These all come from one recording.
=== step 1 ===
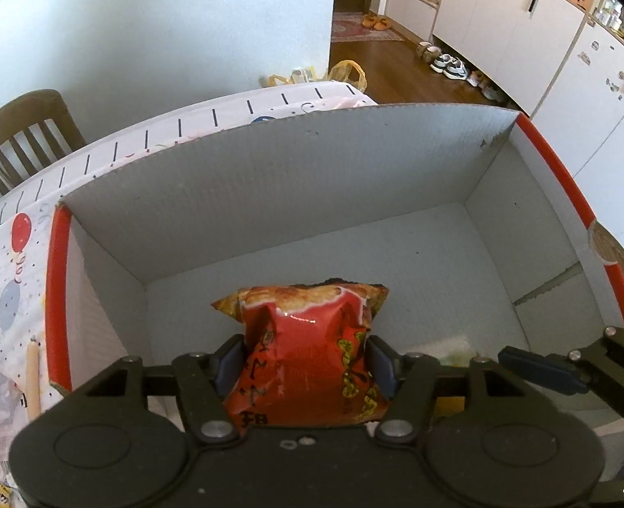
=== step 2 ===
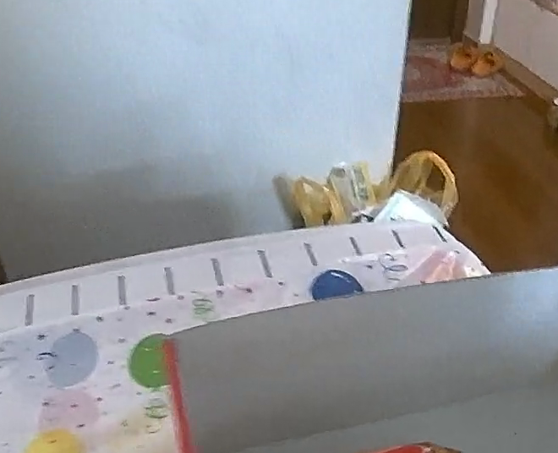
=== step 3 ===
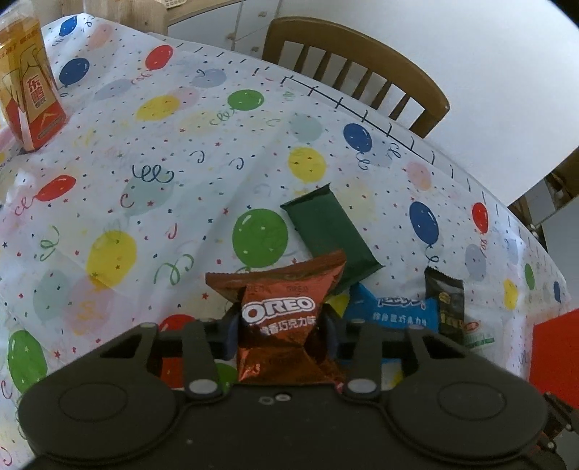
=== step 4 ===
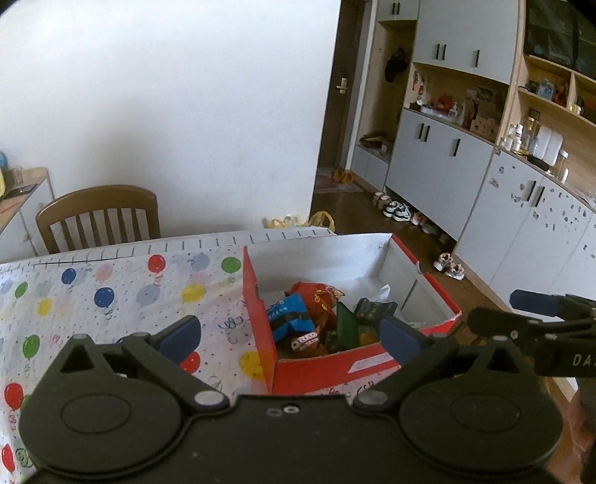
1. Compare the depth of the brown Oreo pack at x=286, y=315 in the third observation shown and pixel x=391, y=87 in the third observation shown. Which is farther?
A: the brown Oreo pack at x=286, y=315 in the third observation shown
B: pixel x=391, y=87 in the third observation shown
B
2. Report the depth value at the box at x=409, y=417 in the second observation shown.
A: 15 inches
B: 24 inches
A
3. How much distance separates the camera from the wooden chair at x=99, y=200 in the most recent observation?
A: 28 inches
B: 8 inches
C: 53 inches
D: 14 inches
A
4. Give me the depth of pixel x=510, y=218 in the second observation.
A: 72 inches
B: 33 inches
A
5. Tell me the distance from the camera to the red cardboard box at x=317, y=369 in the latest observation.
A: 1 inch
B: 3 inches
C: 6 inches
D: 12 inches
D
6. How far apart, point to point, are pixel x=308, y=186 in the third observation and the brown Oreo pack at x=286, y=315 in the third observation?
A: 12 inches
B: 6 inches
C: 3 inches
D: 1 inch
B
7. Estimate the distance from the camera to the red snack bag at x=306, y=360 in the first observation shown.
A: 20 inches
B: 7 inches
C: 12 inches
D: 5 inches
D
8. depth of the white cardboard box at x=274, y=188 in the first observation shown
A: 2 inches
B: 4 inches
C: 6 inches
C
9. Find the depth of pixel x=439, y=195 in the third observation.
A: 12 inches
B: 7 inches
A
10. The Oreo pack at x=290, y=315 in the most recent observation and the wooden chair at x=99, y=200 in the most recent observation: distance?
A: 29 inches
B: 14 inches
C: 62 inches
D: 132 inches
A
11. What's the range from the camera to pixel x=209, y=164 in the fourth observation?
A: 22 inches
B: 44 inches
B
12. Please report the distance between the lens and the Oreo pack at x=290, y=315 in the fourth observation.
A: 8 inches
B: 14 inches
B
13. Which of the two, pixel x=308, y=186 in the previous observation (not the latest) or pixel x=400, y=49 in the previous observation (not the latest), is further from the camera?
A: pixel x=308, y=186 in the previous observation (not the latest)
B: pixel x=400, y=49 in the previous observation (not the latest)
B
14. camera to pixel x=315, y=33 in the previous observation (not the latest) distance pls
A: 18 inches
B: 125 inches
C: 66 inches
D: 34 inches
A
